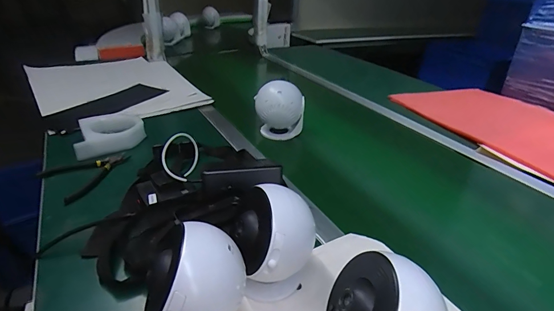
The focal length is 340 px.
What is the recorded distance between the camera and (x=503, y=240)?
3.974 feet

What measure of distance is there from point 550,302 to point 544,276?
8.6 centimetres

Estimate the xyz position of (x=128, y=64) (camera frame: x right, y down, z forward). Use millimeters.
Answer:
(-552, -338, 1247)

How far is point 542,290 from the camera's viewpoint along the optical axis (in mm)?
1154

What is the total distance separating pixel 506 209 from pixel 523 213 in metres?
0.050

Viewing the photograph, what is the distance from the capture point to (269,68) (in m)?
1.552

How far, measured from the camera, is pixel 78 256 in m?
0.441

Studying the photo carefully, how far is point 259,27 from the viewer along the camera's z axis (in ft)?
4.689

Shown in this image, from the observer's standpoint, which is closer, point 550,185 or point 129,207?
point 129,207

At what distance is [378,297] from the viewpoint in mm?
278

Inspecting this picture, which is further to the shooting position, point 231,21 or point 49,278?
point 231,21

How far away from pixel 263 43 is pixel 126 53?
1.852 ft

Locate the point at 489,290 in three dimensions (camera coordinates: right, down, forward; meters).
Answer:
(0.789, 0.503, 1.246)

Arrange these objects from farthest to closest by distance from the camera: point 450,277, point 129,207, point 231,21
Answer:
point 231,21
point 450,277
point 129,207

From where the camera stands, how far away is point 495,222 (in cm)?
122.0

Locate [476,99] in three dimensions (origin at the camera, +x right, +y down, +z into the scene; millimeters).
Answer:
(633, -176, 1065)

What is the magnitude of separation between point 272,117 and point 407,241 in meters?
0.986

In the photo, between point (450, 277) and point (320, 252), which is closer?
point (320, 252)

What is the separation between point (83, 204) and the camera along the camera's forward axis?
1.695ft

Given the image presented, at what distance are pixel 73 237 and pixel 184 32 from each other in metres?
1.549

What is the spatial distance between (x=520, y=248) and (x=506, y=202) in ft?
0.563

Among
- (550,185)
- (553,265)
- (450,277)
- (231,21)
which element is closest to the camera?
(550,185)

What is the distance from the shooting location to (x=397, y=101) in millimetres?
1025
